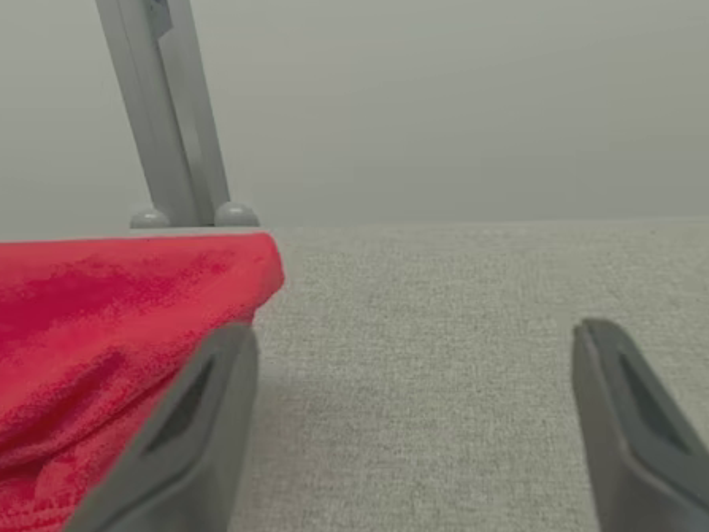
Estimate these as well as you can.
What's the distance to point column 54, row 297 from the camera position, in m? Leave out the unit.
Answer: 0.215
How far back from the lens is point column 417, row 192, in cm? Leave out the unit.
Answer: 67.3
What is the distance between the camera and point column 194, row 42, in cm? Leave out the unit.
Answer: 63.8
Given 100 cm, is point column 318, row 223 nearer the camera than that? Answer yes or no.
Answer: yes
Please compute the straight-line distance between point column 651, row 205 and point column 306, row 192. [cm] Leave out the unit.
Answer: 29.3
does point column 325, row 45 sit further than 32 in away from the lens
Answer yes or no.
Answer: no
